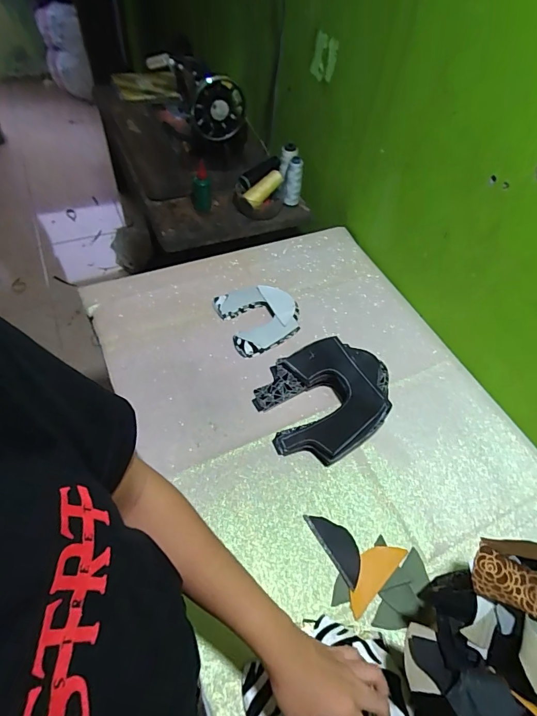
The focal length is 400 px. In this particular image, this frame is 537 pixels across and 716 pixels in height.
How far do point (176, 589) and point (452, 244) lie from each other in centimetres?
68.3

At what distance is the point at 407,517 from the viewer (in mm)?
588

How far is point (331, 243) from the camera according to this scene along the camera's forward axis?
94.9 centimetres

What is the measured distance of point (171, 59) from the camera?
1006mm

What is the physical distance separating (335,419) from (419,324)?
12.68 inches

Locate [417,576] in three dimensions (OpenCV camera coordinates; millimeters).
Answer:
(198, 290, 536)

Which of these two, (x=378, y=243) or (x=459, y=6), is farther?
(x=378, y=243)

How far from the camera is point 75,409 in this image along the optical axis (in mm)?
281

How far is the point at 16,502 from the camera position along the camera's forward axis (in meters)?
0.192

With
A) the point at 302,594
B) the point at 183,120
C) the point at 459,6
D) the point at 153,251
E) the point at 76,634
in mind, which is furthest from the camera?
the point at 153,251

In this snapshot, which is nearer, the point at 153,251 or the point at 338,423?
the point at 338,423

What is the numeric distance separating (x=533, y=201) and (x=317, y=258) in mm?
431

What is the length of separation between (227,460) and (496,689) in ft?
1.301

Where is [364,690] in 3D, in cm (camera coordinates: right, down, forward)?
(9.2, 31.8, 38.7)

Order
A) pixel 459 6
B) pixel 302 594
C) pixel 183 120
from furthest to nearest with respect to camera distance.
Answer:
pixel 183 120 → pixel 459 6 → pixel 302 594

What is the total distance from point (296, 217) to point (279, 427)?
0.587 m

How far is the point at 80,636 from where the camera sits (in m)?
0.195

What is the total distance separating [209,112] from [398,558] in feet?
3.141

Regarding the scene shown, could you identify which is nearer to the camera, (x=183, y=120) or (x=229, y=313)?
(x=229, y=313)

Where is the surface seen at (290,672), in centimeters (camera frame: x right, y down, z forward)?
(2.0, 28.7, 36.9)

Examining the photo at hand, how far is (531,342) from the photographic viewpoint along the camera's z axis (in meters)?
0.667

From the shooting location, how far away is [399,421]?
2.260 feet

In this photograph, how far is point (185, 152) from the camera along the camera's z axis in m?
1.059
